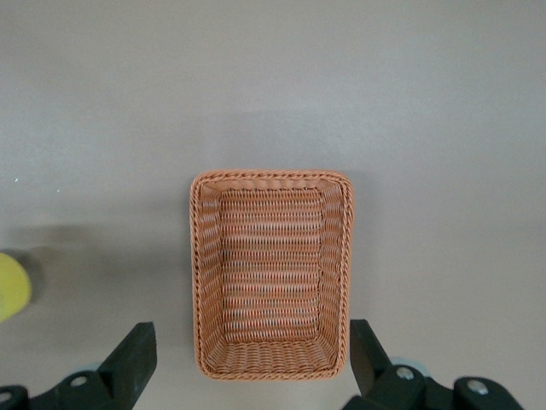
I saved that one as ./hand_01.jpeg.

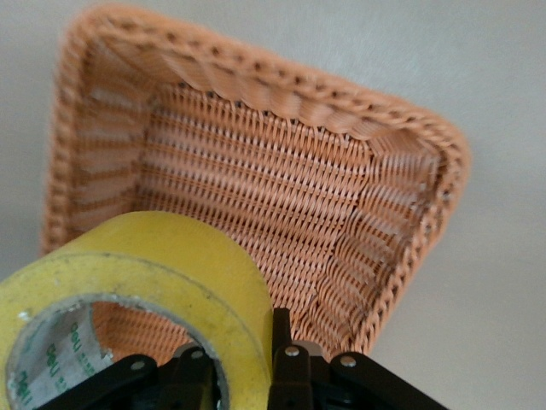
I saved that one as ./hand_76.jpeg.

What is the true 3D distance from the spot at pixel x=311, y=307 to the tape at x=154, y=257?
21.0 cm
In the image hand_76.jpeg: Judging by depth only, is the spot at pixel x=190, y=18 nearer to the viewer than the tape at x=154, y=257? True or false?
false
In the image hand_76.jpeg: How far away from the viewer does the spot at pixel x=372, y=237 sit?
24.6 cm
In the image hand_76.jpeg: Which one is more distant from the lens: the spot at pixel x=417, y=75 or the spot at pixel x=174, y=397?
the spot at pixel x=417, y=75
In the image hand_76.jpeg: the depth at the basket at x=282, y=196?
26.2 cm
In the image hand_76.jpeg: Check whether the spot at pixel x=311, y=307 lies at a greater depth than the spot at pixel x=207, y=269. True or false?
true
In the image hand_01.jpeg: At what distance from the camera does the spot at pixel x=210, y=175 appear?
49.2 cm
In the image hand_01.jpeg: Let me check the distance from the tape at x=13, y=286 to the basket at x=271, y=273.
41.3 cm
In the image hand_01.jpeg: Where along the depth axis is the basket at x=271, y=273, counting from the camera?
56.9 cm
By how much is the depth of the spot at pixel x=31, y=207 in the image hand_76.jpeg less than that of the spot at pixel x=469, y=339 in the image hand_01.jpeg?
32.9 cm
